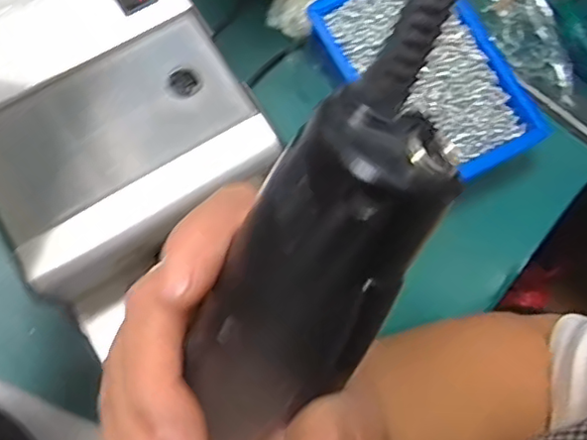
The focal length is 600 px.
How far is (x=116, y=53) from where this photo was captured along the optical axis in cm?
25.5

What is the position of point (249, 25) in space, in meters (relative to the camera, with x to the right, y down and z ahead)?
(-0.032, -0.140, 0.414)

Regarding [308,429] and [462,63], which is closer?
[308,429]

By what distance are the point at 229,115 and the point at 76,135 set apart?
0.07 m

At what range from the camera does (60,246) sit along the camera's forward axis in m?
0.24

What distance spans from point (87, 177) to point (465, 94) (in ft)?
0.82

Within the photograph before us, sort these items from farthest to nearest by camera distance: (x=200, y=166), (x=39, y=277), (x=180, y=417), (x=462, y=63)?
(x=462, y=63) → (x=200, y=166) → (x=39, y=277) → (x=180, y=417)

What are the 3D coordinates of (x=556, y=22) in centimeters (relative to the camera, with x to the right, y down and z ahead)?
(18.7, -14.4, 44.4)

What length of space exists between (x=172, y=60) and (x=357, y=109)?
0.500 ft

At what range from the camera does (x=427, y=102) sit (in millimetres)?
386

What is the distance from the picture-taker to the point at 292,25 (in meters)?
0.41

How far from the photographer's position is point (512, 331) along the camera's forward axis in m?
0.36

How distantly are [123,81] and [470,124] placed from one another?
0.758ft

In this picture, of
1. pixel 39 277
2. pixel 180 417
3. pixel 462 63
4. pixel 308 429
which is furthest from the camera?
pixel 462 63

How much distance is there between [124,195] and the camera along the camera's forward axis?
256 mm

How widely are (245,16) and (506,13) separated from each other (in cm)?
19.7

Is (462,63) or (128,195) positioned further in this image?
(462,63)

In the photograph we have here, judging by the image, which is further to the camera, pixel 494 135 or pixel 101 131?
pixel 494 135

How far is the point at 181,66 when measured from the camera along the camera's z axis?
260 mm

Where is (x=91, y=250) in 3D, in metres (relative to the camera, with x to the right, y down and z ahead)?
(-0.085, 0.012, 0.245)

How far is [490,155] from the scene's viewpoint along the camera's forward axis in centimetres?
39.3

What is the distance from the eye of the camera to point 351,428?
152mm

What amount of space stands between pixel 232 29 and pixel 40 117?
203 millimetres
